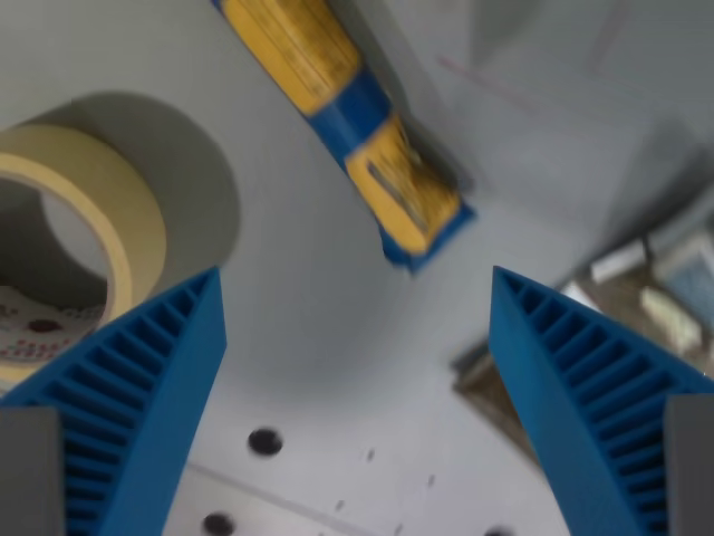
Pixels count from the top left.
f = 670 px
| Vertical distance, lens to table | 0.287 m |
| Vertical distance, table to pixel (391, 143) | 0.030 m |
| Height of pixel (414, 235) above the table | 0.029 m |
